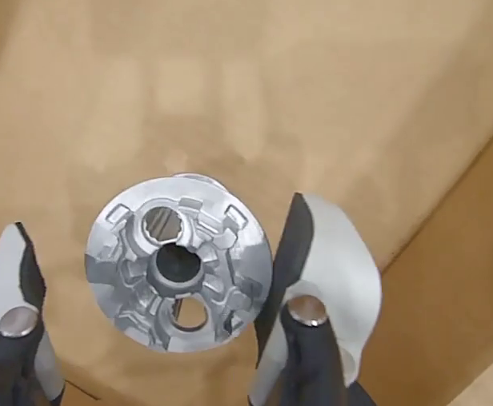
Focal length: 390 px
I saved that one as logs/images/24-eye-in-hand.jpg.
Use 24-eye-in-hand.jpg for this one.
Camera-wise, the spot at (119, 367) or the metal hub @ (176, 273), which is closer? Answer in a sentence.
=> When the spot at (119, 367) and the metal hub @ (176, 273) are compared by distance to the camera, the closer is the metal hub @ (176, 273).
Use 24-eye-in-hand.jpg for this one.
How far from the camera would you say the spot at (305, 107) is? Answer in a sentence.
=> The z-distance from the camera to the spot at (305, 107) is 0.159 meters.
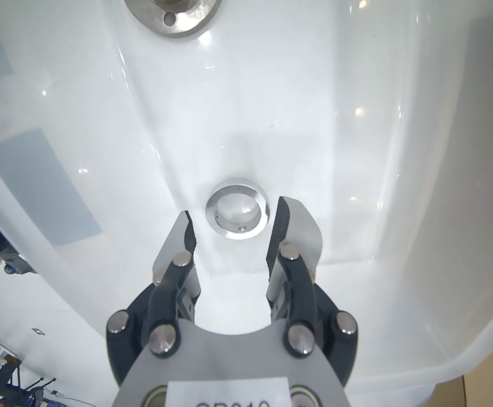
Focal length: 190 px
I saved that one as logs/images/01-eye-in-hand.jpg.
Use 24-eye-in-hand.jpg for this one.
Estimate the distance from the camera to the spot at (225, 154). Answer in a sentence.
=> The distance between the lens and the spot at (225, 154) is 0.163 meters.
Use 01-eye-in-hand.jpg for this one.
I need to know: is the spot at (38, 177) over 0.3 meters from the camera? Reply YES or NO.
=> NO.
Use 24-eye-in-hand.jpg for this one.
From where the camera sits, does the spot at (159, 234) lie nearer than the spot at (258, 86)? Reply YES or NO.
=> YES.
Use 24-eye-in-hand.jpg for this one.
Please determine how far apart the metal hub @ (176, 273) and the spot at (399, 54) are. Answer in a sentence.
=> The metal hub @ (176, 273) and the spot at (399, 54) sit about 0.117 meters from each other.
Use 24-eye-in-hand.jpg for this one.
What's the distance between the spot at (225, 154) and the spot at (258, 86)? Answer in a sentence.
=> Measured in 3D, the distance from the spot at (225, 154) to the spot at (258, 86) is 0.030 meters.
